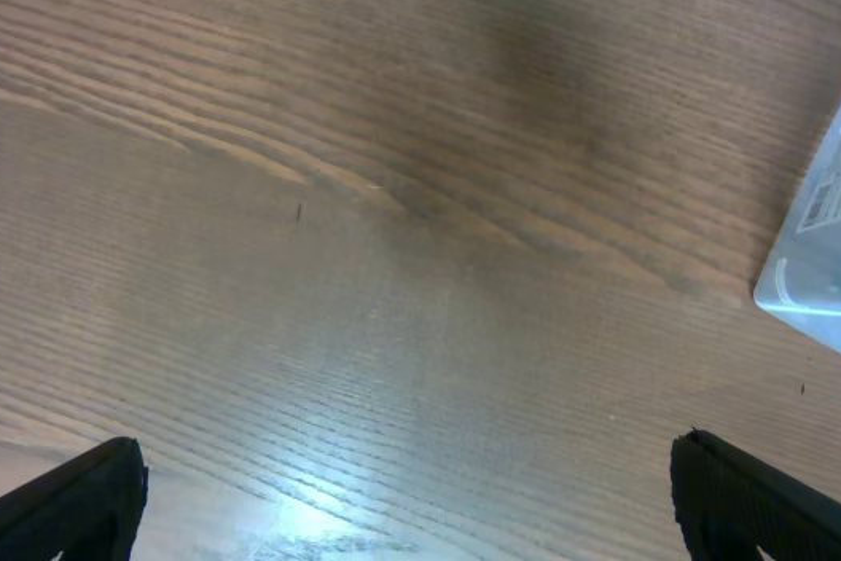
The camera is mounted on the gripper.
* **gripper advance to level with the container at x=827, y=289 (centimeters):** 14.8
* **left/right shift for the container (centimeters; use signs: + is right):** 19.4
